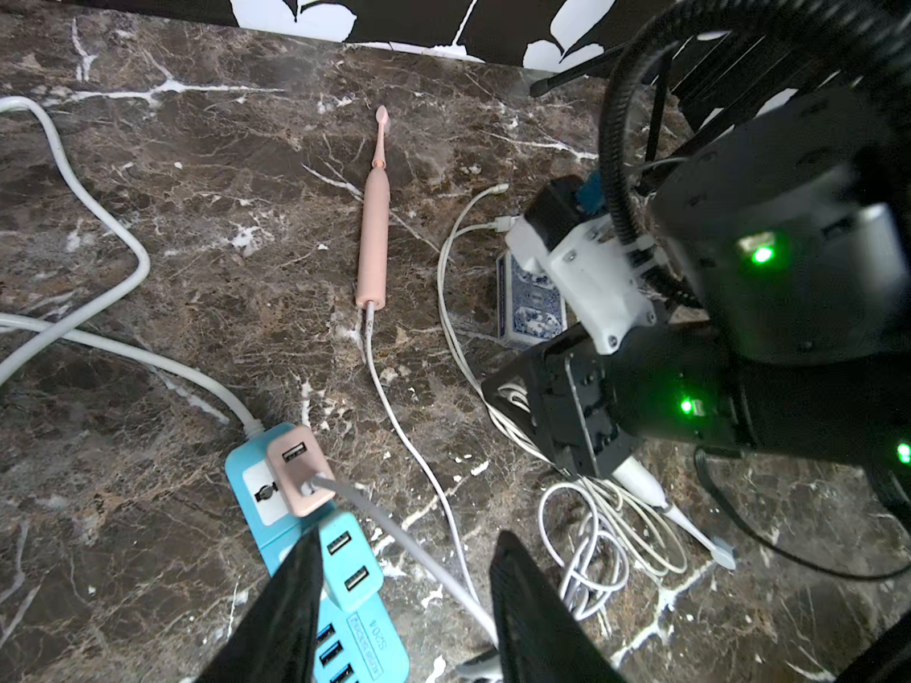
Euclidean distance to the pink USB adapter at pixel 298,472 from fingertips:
0.119 metres.
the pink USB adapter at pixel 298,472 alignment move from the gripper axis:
0.053 metres left; 0.064 metres down.
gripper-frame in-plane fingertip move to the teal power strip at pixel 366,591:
0.017 metres left; 0.107 metres down.
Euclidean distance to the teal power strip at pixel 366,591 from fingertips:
0.121 metres.
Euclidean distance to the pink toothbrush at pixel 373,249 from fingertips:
0.266 metres.
